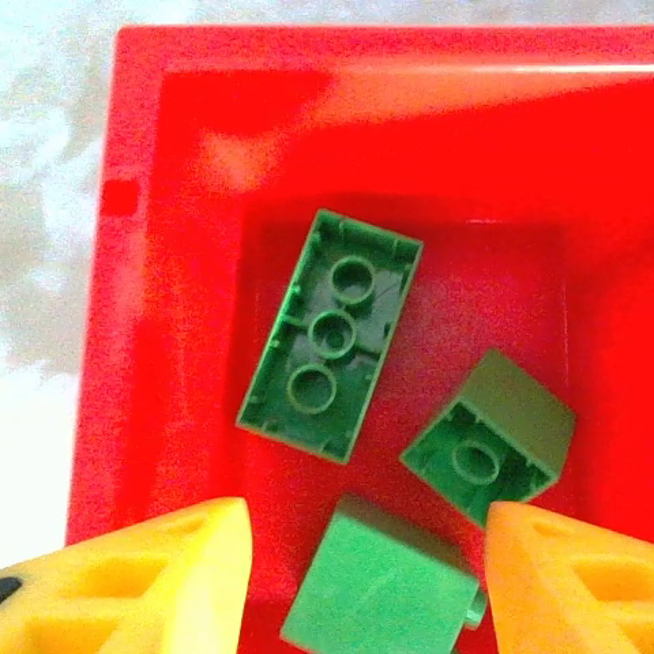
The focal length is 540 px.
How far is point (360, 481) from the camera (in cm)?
16.1
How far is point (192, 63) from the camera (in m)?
0.099
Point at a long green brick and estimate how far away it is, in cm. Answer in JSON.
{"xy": [333, 334], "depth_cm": 15.0}
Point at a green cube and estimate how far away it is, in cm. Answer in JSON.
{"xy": [379, 593], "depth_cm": 12.6}
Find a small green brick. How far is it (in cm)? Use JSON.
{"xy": [493, 436], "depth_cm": 13.9}
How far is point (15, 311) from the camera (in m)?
0.177
